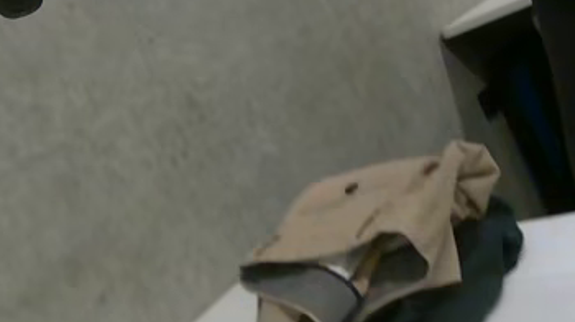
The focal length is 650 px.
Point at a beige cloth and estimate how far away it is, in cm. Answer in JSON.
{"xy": [367, 217], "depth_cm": 57.2}
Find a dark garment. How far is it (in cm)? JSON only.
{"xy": [442, 316], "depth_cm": 55.0}
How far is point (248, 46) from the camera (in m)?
1.128
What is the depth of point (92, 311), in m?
0.796
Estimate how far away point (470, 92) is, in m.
1.763
